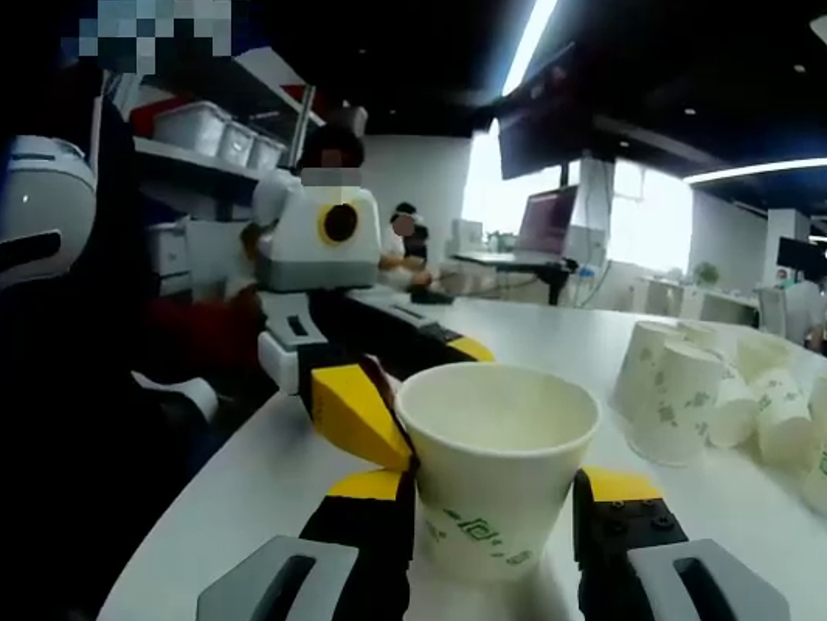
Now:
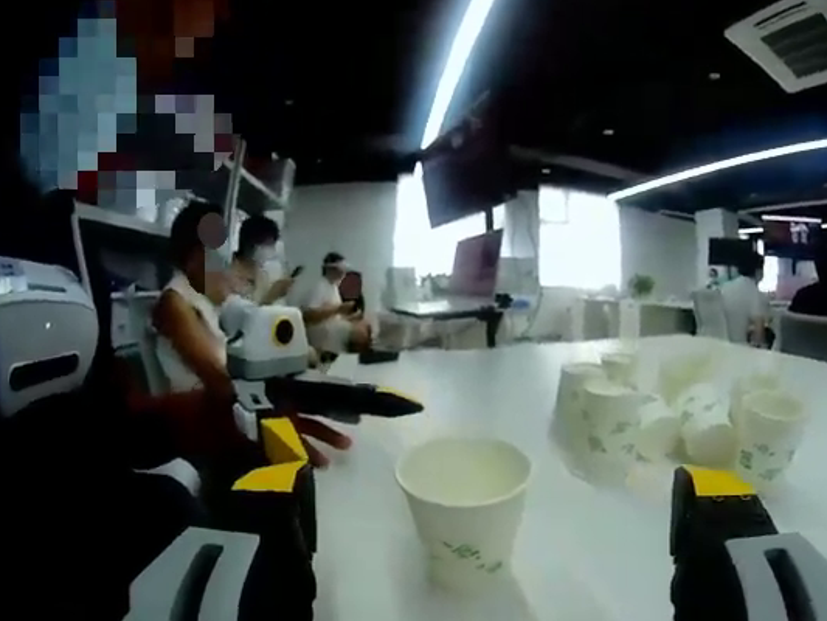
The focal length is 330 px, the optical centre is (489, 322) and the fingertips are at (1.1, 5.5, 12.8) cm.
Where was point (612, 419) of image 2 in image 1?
[690, 388]
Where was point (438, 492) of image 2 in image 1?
[469, 439]
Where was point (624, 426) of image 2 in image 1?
[702, 398]
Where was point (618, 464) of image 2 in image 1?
[685, 446]
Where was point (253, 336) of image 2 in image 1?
[293, 224]
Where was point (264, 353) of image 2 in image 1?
[307, 251]
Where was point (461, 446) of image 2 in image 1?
[522, 376]
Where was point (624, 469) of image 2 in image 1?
[690, 454]
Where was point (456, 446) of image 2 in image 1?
[517, 375]
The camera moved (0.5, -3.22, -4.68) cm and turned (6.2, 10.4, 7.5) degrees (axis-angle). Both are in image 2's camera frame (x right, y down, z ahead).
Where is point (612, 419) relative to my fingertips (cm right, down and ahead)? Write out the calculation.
Match in image 1: (690, 388)
Lens distortion: too large to triangulate
Depth by eye ~ 26.2 cm
Right of the camera ~ 10.6 cm
Down from the camera ~ 8.4 cm
From the fingertips = (right, down, depth) - fingertips = (10.6, 8.4, 26.2) - (1.1, 5.5, 12.8) = (9.5, 2.9, 13.4) cm
Between the fingers? no
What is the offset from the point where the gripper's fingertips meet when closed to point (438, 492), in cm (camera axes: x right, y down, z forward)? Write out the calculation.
Match in image 1: (469, 439)
Lens distortion: too large to triangulate
Depth by eye ~ 17.5 cm
Right of the camera ~ -3.1 cm
Down from the camera ~ 10.1 cm
From the fingertips = (right, down, depth) - fingertips = (-3.1, 10.1, 17.5) - (1.1, 5.5, 12.8) = (-4.2, 4.6, 4.7) cm
Between the fingers? no
